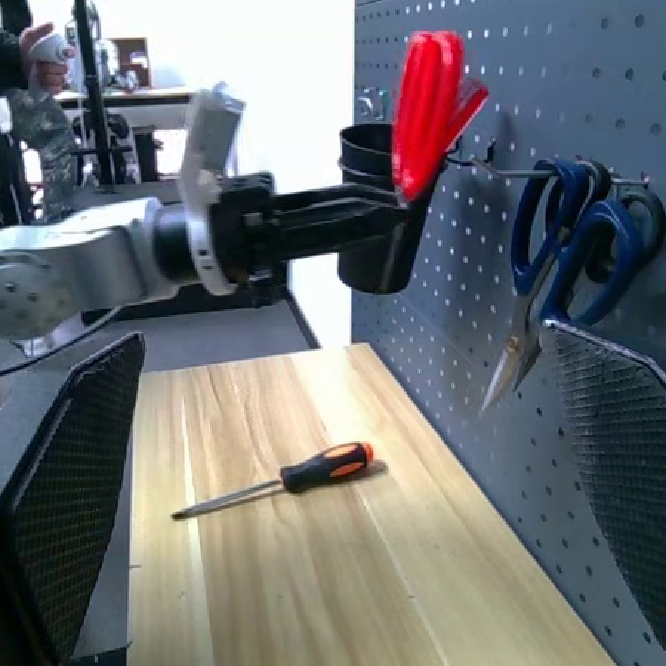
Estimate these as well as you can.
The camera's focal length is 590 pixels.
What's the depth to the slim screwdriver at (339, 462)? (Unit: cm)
Close to 50.6 centimeters.
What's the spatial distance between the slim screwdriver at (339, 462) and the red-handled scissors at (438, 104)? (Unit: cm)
Close to 30.1 centimeters.
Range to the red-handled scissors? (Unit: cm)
It's roughly 36.5 centimeters from the lens.
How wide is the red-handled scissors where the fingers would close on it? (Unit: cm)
5.0 centimeters, roughly.
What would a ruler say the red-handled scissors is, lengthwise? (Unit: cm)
Looks like 10.4 centimeters.
